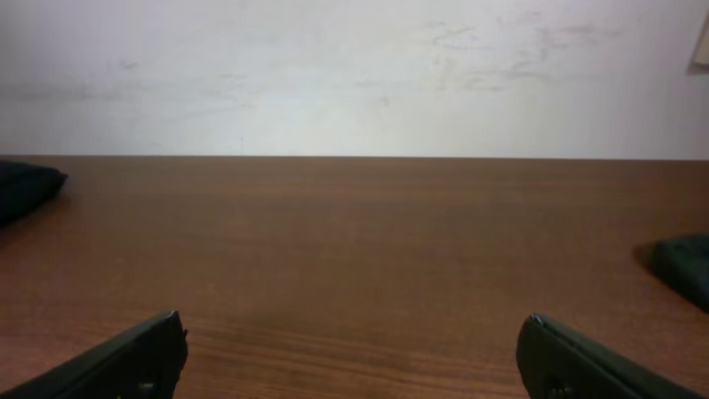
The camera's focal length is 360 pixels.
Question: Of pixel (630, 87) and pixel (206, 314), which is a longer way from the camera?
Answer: pixel (630, 87)

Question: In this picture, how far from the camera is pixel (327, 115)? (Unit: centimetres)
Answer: 61.9

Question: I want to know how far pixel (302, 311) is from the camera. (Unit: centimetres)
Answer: 32.8

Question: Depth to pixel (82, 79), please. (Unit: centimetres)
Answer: 67.0

